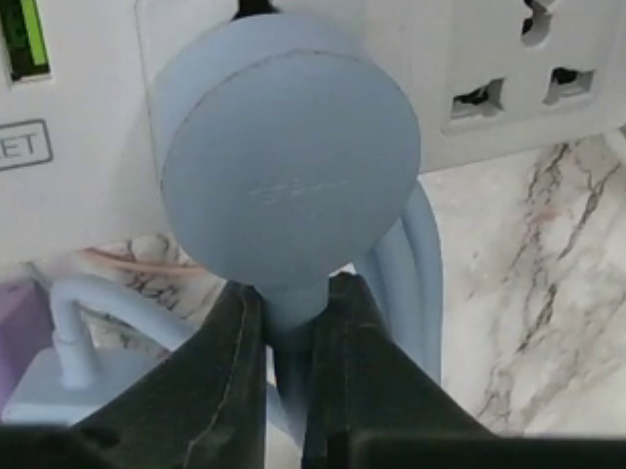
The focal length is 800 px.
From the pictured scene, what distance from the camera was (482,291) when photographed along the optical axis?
1.006 ft

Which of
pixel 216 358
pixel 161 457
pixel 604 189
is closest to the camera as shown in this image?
pixel 161 457

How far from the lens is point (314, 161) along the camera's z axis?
0.10 m

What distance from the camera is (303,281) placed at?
0.381ft

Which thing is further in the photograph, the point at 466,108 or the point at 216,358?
the point at 466,108

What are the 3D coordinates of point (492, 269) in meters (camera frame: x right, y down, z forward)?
(0.069, 0.013, 0.304)

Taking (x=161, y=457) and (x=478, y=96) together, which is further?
(x=478, y=96)

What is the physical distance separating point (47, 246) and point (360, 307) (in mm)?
49

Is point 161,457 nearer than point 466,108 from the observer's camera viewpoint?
Yes

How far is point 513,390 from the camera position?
0.32 m

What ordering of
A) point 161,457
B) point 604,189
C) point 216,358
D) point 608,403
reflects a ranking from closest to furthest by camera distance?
point 161,457
point 216,358
point 604,189
point 608,403

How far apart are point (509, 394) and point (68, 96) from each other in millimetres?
251

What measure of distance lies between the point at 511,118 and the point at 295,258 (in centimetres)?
5.3

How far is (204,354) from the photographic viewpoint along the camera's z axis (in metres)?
0.10

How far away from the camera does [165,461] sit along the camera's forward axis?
0.07 m

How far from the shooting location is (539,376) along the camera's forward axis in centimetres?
31.7

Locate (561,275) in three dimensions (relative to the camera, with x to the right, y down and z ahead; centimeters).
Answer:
(9.6, 1.5, 30.4)

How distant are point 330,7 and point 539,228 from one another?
0.672ft

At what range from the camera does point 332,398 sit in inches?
3.50

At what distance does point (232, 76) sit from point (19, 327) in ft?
0.69

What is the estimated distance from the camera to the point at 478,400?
0.32 meters

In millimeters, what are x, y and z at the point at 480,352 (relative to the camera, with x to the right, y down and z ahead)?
(66, 46, 314)

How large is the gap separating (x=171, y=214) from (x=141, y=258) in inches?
8.18
